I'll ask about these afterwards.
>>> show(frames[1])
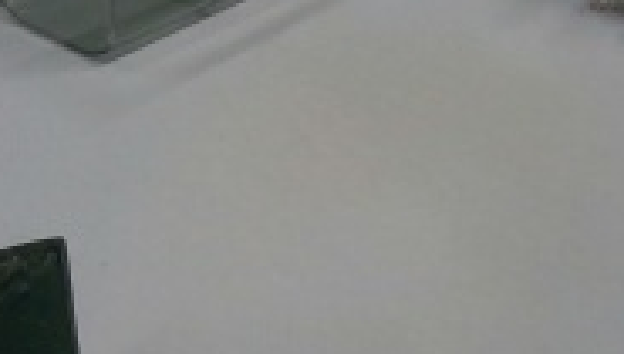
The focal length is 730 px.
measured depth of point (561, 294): 8.1 inches.
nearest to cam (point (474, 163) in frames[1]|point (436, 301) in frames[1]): Point (436, 301) in frames[1].
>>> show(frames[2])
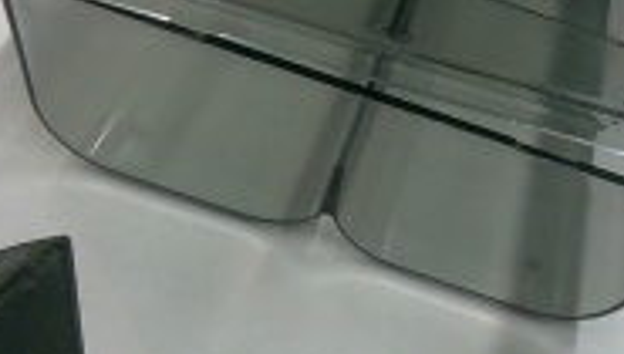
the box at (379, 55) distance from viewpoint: 4.5 inches.
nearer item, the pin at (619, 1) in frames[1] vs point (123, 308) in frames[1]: Point (123, 308) in frames[1].
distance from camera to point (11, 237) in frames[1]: 7.9 inches.
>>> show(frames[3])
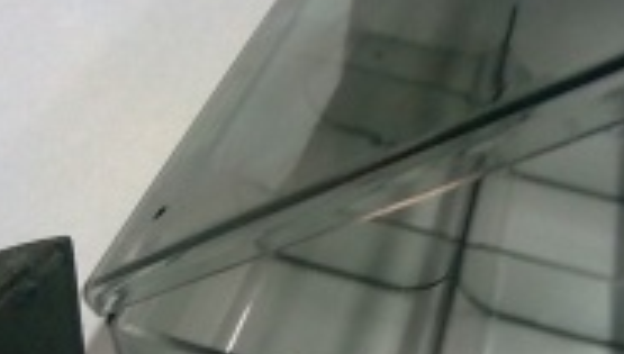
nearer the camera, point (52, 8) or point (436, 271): Point (436, 271).
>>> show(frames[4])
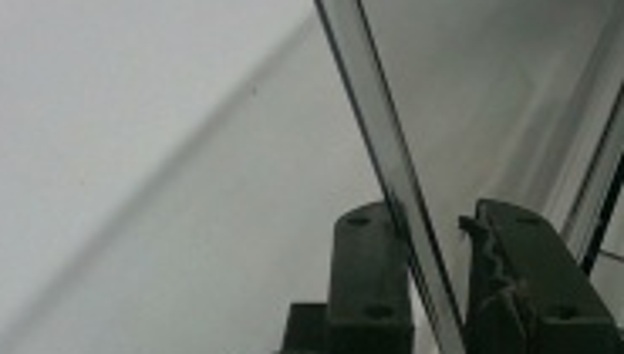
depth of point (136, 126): 9.1 inches.
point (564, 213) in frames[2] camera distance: 4.7 inches.
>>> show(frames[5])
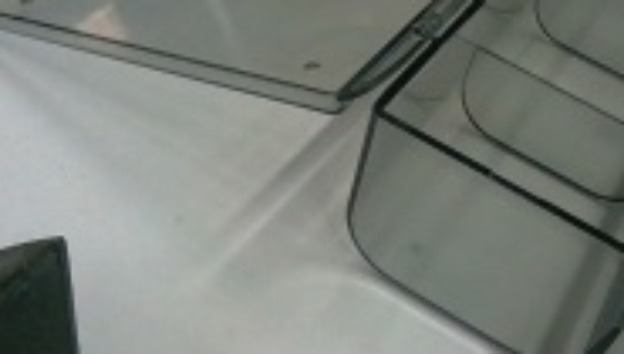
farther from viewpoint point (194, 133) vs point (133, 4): Point (133, 4).
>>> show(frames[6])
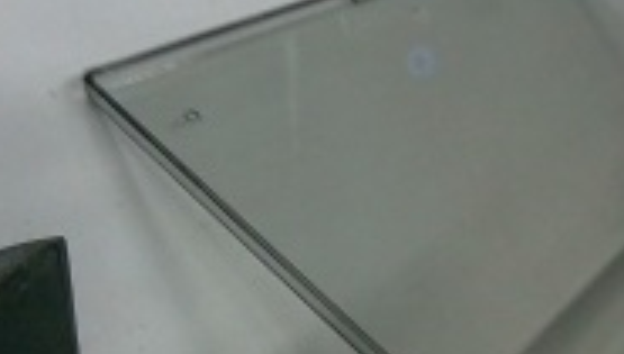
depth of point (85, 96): 6.1 inches.
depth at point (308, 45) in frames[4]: 10.1 inches.
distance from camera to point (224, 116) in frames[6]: 6.5 inches.
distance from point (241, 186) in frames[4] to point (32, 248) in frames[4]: 2.3 inches.
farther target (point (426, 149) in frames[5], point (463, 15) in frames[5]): Point (463, 15) in frames[5].
